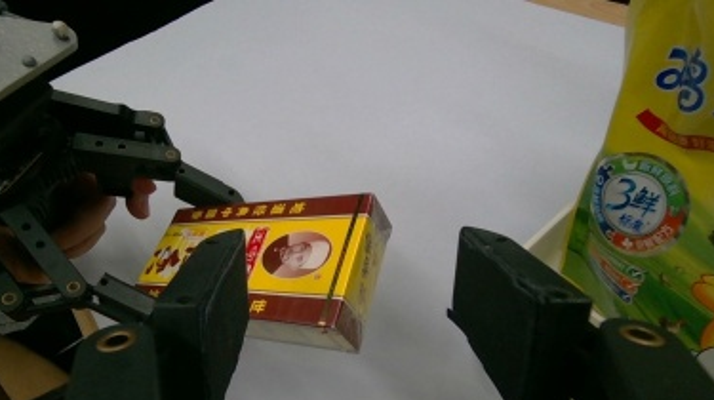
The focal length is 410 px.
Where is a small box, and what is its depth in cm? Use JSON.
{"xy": [317, 237], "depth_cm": 16.5}
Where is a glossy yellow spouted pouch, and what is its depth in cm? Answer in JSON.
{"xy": [642, 261], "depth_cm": 16.8}
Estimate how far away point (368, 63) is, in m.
0.408
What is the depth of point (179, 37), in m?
0.508
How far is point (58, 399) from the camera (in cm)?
6.2
